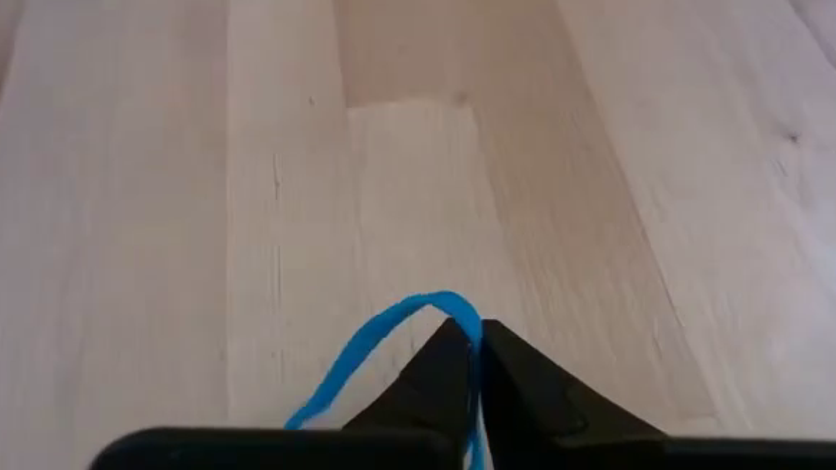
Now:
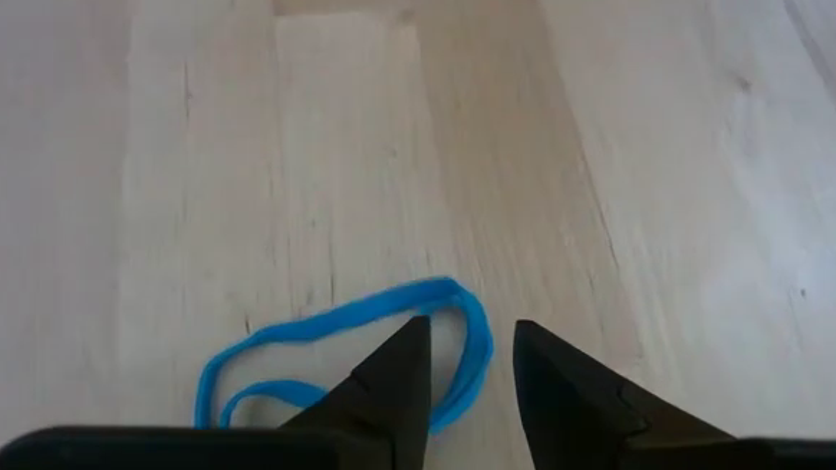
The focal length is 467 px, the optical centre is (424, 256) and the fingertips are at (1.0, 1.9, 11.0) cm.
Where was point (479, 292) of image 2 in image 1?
[547, 348]
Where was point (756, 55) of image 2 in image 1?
[801, 107]
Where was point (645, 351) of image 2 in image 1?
[718, 408]
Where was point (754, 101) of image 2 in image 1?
[804, 152]
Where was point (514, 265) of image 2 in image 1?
[580, 322]
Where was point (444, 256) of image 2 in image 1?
[514, 315]
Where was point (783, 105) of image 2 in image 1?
[834, 154]
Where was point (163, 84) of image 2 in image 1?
[254, 174]
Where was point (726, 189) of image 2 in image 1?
[784, 240]
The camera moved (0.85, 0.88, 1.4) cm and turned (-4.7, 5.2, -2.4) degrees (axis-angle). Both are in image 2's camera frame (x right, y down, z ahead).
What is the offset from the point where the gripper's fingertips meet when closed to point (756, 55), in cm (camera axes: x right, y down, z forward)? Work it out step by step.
Match in image 1: (801, 107)
Lens distortion: small
With the camera's turn undone = (801, 107) rotated by (4.7, -5.2, 2.4) degrees = (751, 90)
Disparity in y = 90 − 55 = 35 px
Pixels from centre = 90 − 256 = -166 px
Depth = (focal length × move down − pixels from centre × move ahead) ÷ disparity = (467 × 0.88 − (-166) × 1.4) ÷ 35 = (410.96 − (-232.4)) ÷ 35 = 643.36 ÷ 35 = 18.4 cm
Right of the camera ≈ 13.3 cm
Down from the camera ≈ -8.0 cm
Offset = (right, down, depth) − fingertips = (13.3, -8.0, 18.4) − (1.0, 1.9, 11.0) = (12.3, -9.9, 7.4) cm
Would the fingertips close on that exact spot? no
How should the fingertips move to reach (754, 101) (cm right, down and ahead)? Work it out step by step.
Match in image 1: (804, 152)
Lens distortion: small
With the camera's turn undone = (804, 152) rotated by (4.7, -5.2, 2.4) degrees = (749, 134)
Disparity in y = 134 − 101 = 33 px
Pixels from centre = 134 − 256 = -122 px
Depth = (focal length × move down − pixels from centre × move ahead) ÷ disparity = (467 × 0.88 − (-122) × 1.4) ÷ 33 = (410.96 − (-170.8)) ÷ 33 = 581.76 ÷ 33 = 17.6 cm
Right of the camera ≈ 12.6 cm
Down from the camera ≈ -5.9 cm
Offset = (right, down, depth) − fingertips = (12.6, -5.9, 17.6) − (1.0, 1.9, 11.0) = (11.6, -7.8, 6.6) cm
Would the fingertips close on that exact spot? no
